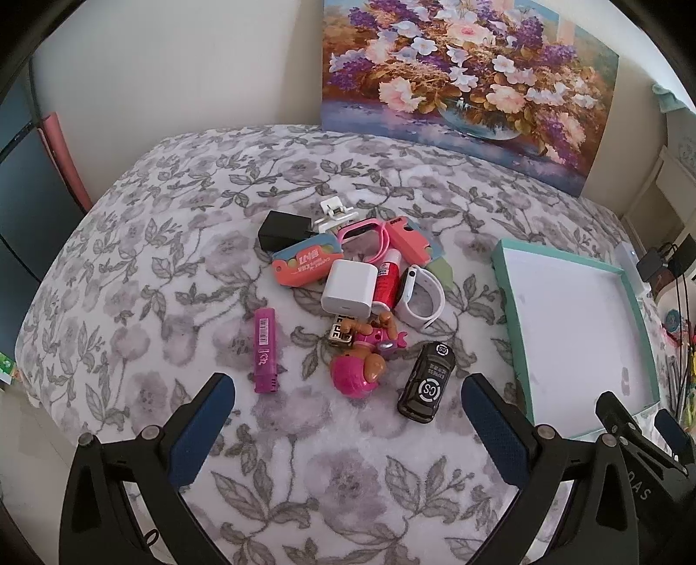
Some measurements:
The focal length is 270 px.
Input: what depth is the point at (508, 391) at
Roughly is fine.
Output: The point at (508, 391) sits about 21 cm away.
Input: what depth is the point at (251, 124) at
Roughly is fine.
Output: The point at (251, 124) sits about 54 cm away.
Input: what depth is the point at (194, 357) at
Roughly is fine.
Output: The point at (194, 357) sits about 23 cm away.
